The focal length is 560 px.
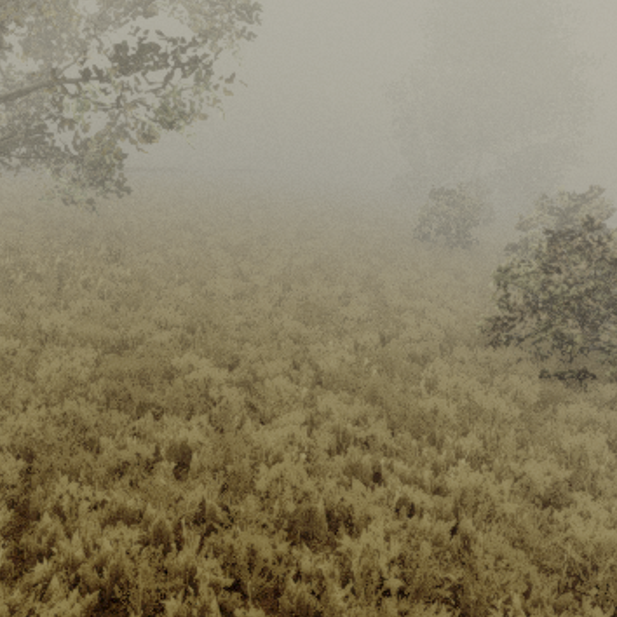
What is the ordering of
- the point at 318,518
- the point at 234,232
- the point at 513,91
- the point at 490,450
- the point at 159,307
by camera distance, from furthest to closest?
1. the point at 513,91
2. the point at 234,232
3. the point at 159,307
4. the point at 490,450
5. the point at 318,518

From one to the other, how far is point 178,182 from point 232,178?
1285 cm

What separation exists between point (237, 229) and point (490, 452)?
15527 mm

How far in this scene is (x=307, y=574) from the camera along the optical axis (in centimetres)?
543

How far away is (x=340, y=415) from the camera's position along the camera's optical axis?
792 cm

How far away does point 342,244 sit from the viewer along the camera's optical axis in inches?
936

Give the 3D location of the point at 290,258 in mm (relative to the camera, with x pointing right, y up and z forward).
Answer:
(-660, 1686, 18177)

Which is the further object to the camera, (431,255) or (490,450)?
(431,255)

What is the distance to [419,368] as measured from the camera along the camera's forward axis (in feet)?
33.6

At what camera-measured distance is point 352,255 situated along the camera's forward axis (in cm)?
1942

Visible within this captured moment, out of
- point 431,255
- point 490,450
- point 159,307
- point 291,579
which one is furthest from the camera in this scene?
point 431,255

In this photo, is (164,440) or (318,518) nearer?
(318,518)

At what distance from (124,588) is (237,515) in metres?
1.30

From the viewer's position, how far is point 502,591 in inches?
204

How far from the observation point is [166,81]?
11.3 metres

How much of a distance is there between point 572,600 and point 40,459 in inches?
213

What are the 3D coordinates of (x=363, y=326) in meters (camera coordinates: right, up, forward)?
(1.07, -0.30, 11.97)

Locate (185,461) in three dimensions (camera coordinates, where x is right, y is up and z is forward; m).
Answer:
(-1.50, -1.77, 6.92)

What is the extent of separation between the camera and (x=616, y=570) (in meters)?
5.76

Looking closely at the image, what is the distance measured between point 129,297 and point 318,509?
21.9 feet

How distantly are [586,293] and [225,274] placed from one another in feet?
27.5

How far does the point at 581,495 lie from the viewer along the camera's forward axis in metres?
7.49

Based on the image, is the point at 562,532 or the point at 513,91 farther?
the point at 513,91
